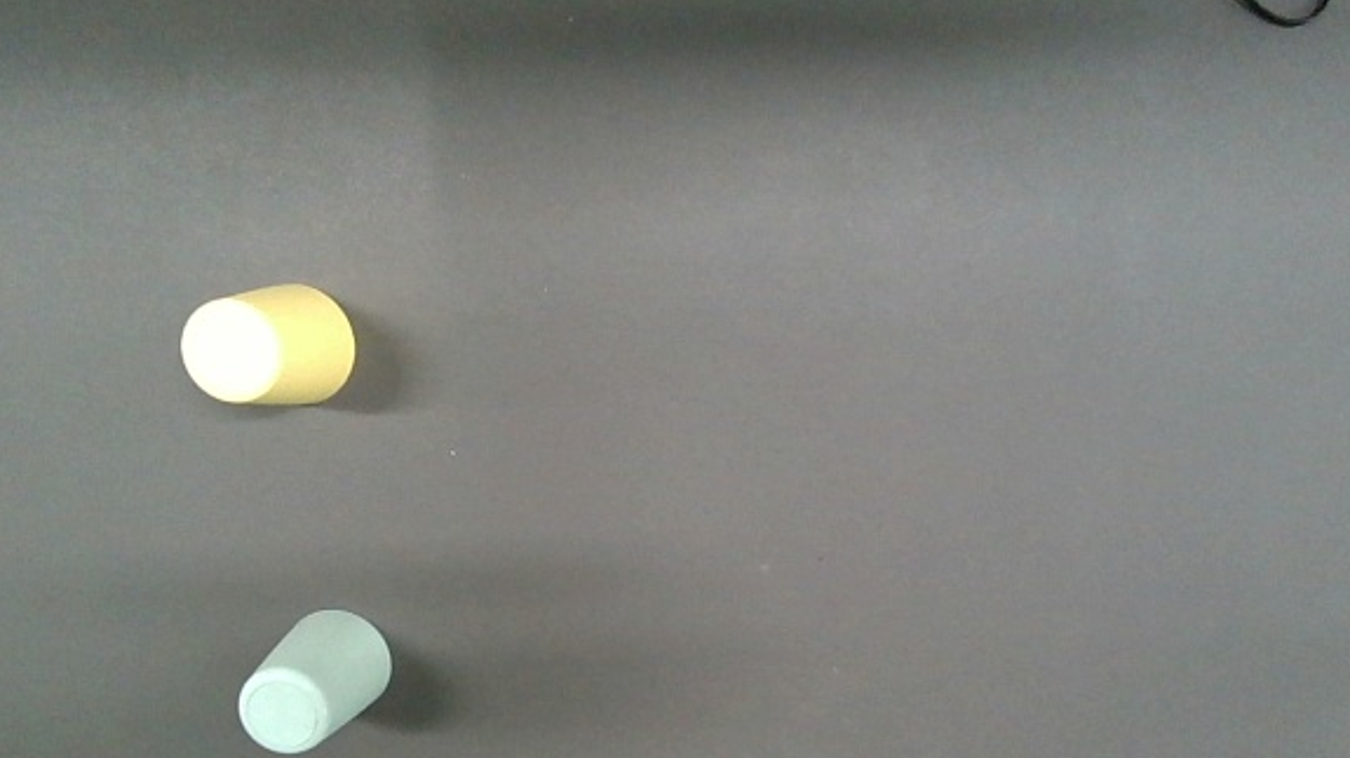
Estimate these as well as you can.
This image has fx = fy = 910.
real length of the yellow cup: 10.0 cm
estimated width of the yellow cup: 6.9 cm
